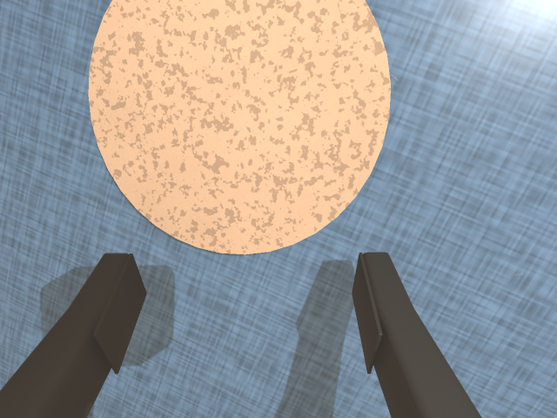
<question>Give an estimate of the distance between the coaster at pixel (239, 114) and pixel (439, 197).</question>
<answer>approx 70 mm</answer>
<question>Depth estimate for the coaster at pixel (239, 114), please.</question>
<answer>Approximately 120 mm.</answer>
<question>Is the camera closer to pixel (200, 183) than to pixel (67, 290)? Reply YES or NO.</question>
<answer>YES.</answer>
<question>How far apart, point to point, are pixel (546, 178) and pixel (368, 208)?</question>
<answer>Approximately 53 mm.</answer>
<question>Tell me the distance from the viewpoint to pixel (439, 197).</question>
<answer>It's about 117 mm away.</answer>
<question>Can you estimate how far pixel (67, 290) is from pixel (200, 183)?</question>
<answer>Approximately 80 mm.</answer>
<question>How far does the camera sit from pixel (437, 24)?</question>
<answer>Roughly 107 mm from the viewpoint.</answer>
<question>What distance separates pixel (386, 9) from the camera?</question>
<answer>About 109 mm from the camera.</answer>
